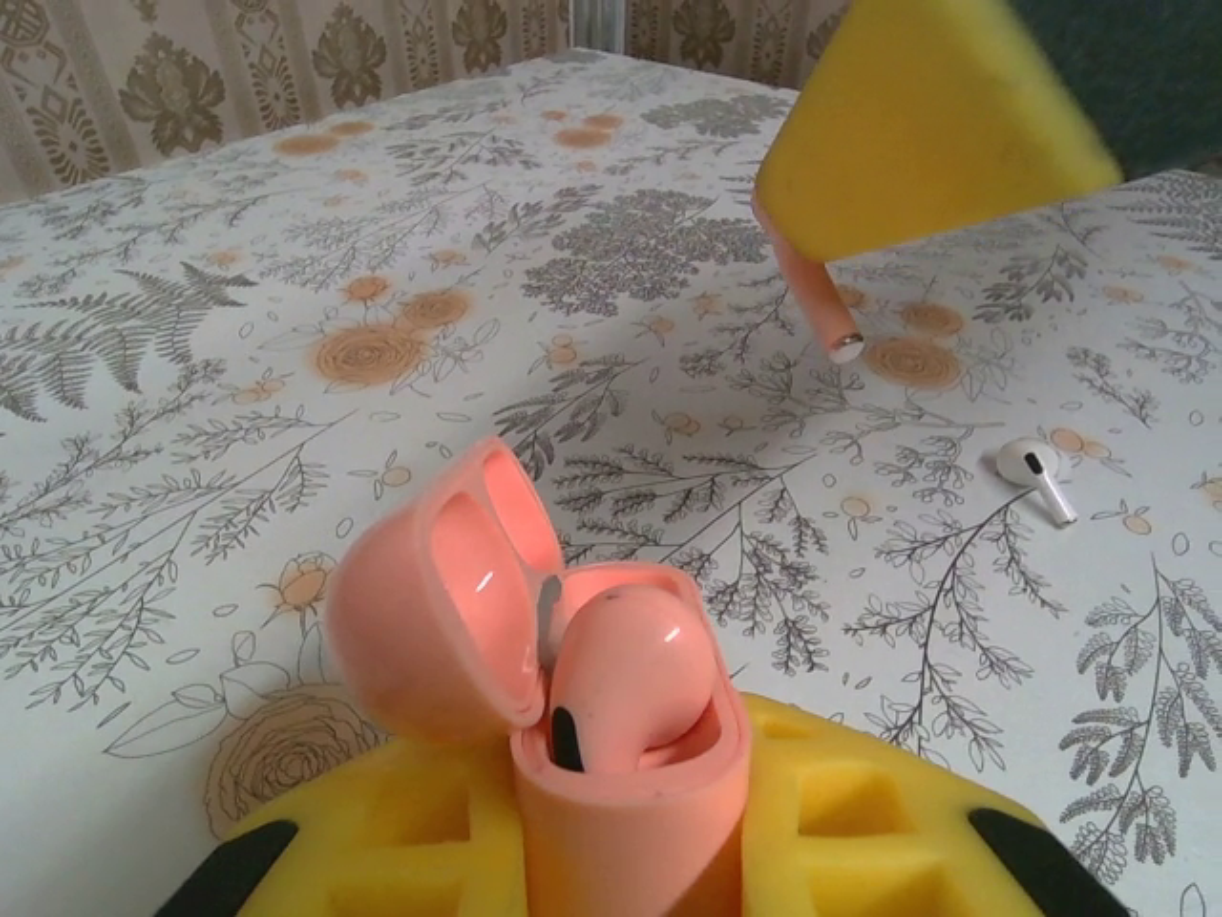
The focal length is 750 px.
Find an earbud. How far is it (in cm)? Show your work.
Position in the image: (634, 677)
Opposite edges: (552, 679), (715, 679)
Apparent size = 715 - 552 = 163 px
True size: about 1.4 cm
Depth = focal length * true size / apparent size = 750 * 1.4 / 163 = 6.4 cm
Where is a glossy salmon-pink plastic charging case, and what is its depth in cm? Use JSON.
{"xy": [443, 593], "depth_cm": 5.6}
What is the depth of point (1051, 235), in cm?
40.6
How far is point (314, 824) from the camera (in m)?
0.062
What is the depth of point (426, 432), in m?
0.262
